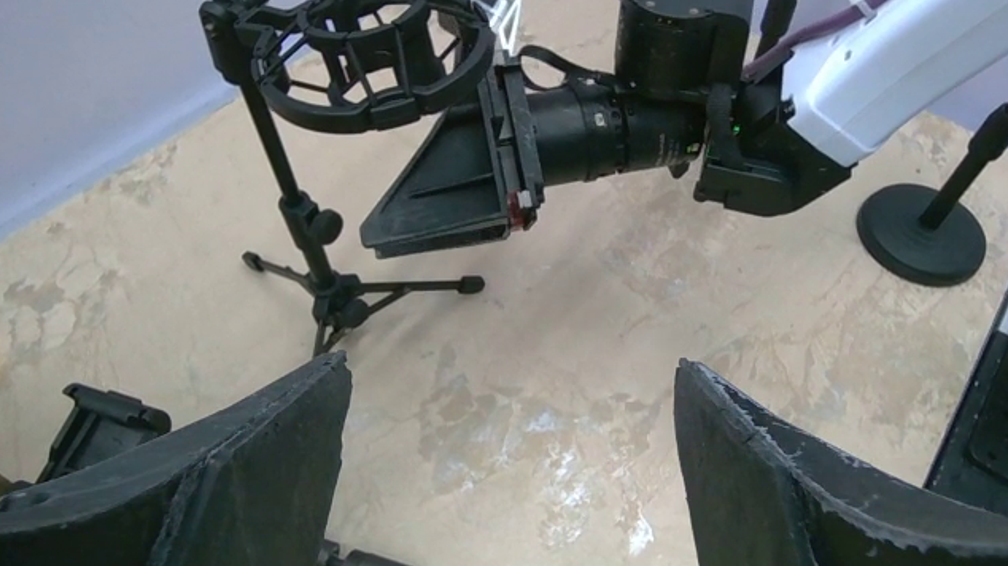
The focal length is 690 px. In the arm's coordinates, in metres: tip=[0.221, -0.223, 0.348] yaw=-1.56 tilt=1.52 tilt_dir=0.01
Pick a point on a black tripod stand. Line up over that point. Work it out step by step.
Black tripod stand: pixel (334, 286)
Going straight down, the gripper lands: below the picture
Error right in the picture ≈ -0.136 m
Error up in the picture ≈ 0.208 m
Picture right, in the arm's axes = (cos(yaw), sin(yaw)) = (cos(-1.56), sin(-1.56)) = (0.011, -1.000)
Picture up, in the arm's axes = (-sin(yaw), cos(yaw)) = (1.000, 0.011)
Move = error right × picture right + error up × picture up = -0.136 × (0.011, -1.000) + 0.208 × (1.000, 0.011) = (0.207, 0.138) m
New position = tip + move = (0.221, -0.223) + (0.207, 0.138) = (0.428, -0.085) m
Length of the move = √(0.207² + 0.138²) = 0.249 m
Lined up before the move (within 0.02 m)? 0.249 ≥ 0.02, so no
